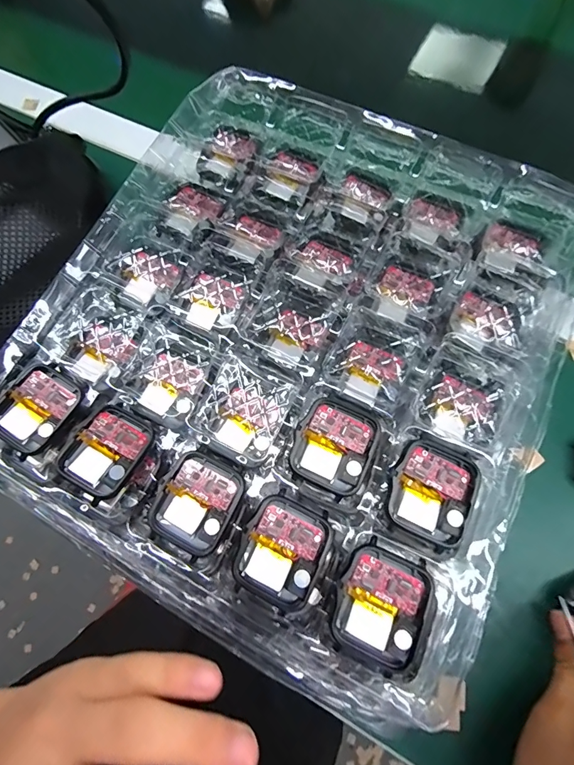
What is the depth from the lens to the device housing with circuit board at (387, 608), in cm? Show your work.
Opposite edges: (399, 558), (362, 659)
Physical size across the line of sight: about 4.7 cm
Apparent size = sqrt((399 - 362)^2 + (659 - 558)^2) = 108 px
Focal length: about 380 px
Depth = focal length * physical size / apparent size = 380 * 4.7 / 108 = 16.5 cm
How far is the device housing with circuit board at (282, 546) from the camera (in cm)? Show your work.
Opposite edges: (308, 511), (259, 596)
Physical size across the line of sight: about 4.6 cm
Apparent size = sqrt((308 - 259)^2 + (596 - 511)^2) = 98 px
Depth = focal length * physical size / apparent size = 380 * 4.6 / 98 = 17.8 cm
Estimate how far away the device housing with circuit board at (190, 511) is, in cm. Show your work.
Opposite edges: (221, 463), (173, 545)
Physical size across the line of sight: about 4.7 cm
Apparent size = sqrt((221 - 173)^2 + (545 - 463)^2) = 95 px
Depth = focal length * physical size / apparent size = 380 * 4.7 / 95 = 18.8 cm
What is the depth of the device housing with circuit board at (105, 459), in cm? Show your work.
Opposite edges: (133, 419), (83, 490)
Physical size across the line of sight: about 4.4 cm
Apparent size = sqrt((133 - 83)^2 + (490 - 419)^2) = 87 px
Depth = focal length * physical size / apparent size = 380 * 4.4 / 87 = 19.2 cm
